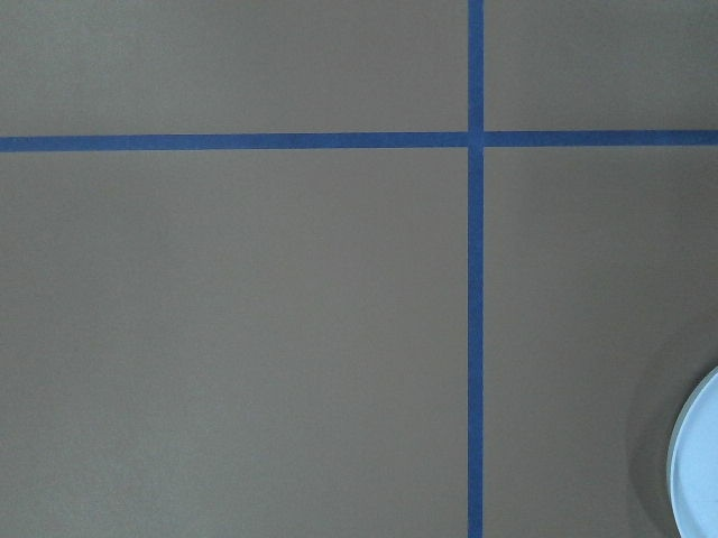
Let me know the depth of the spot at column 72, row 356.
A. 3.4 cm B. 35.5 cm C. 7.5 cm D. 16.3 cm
B
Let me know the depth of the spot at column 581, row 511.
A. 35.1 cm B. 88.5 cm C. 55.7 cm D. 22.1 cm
A
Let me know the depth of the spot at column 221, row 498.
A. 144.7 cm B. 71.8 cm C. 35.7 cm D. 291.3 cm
C
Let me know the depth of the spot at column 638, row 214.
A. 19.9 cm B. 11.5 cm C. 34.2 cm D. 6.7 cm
C
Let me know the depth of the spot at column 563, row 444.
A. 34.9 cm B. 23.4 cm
A
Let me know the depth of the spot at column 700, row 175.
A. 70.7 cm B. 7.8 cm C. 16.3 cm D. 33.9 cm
D
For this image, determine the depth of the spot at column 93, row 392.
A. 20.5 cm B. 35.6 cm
B
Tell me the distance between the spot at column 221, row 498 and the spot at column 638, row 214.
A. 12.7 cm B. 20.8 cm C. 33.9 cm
C
